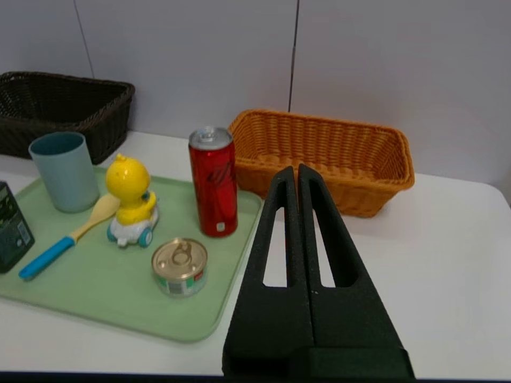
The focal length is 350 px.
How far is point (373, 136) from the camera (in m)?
0.60
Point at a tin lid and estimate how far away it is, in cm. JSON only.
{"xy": [179, 257], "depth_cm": 40.7}
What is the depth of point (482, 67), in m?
0.52
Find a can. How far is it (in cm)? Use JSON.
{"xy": [212, 147], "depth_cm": 39.1}
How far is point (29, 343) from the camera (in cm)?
35.0
